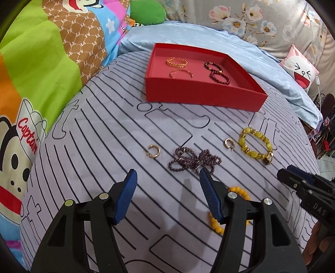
How much is the distance from the spot at pixel <89, 112> to the striped bed sheet at <104, 147>? [cm] No need to be exact.
Answer: 8
Estimate the camera's range to the striped bed sheet at <104, 147>. [cm] No need to be exact.
Answer: 16
Estimate depth: the spot at pixel <207, 191>. [cm] No need to be exact.
Answer: 9
